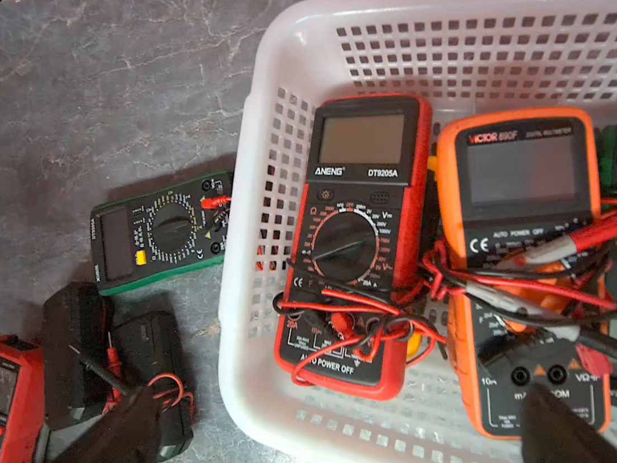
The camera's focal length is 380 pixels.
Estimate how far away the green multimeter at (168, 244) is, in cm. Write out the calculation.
Real span ~ 7.9 cm
Edges: (154, 191), (177, 273)
Span in the image = sqrt((177 - 154)**2 + (273 - 191)**2) = 85 px
Depth = focal length * real span / span in the image = 380 * 7.9 / 85 = 35.3 cm
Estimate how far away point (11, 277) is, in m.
0.451
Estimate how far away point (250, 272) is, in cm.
24.7
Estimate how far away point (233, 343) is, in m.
0.240
